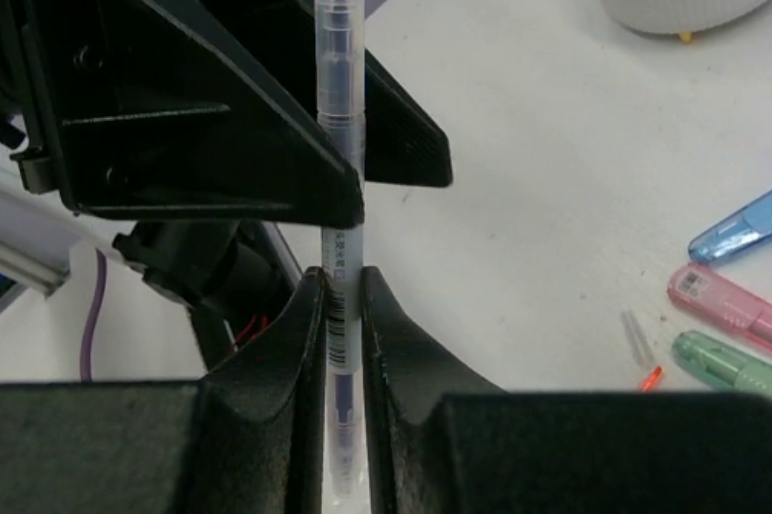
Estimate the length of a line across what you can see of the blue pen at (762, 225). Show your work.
Real size ≈ 2.4 cm
Endpoints: (751, 204), (771, 240)
Apparent size = √((771 - 751)² + (240 - 204)²) = 41 px
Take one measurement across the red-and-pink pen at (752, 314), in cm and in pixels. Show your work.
Real size ≈ 2.3 cm
Endpoints: (742, 335), (761, 298)
Apparent size = √((761 - 742)² + (335 - 298)²) = 42 px
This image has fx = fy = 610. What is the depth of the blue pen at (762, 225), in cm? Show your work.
Depth = focal length × real size / apparent size = 610 × 2.4 / 41 = 35.7 cm
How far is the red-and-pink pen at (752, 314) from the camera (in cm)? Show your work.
Depth = focal length × real size / apparent size = 610 × 2.3 / 42 = 33.4 cm
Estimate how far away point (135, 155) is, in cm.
15.1
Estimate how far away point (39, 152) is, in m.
0.16
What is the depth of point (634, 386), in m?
0.36
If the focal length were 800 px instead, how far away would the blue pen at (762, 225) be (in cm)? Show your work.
Depth = focal length × real size / apparent size = 800 × 2.4 / 41 = 46.8 cm
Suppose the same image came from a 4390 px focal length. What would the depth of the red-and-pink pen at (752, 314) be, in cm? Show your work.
Depth = focal length × real size / apparent size = 4390 × 2.3 / 42 = 240.4 cm
